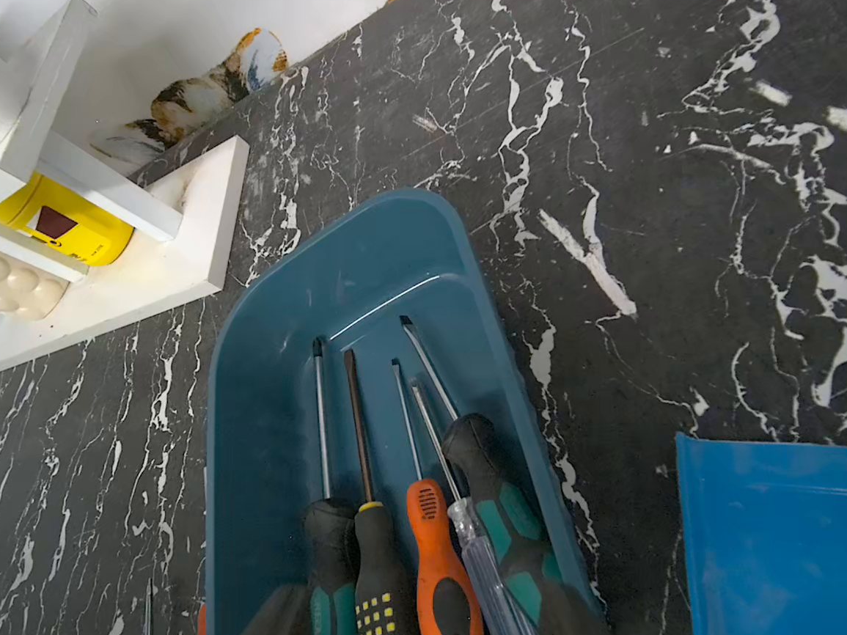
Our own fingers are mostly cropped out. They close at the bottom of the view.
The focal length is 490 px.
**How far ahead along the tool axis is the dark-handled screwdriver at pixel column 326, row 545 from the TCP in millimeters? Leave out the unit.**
118

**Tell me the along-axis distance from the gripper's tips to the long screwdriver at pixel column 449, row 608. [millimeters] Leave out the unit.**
74

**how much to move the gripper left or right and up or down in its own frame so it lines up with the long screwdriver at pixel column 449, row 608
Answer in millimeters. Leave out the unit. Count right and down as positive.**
(9, 102)

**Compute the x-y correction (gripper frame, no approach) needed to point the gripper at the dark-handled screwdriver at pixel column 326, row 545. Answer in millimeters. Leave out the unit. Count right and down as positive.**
(-53, 118)

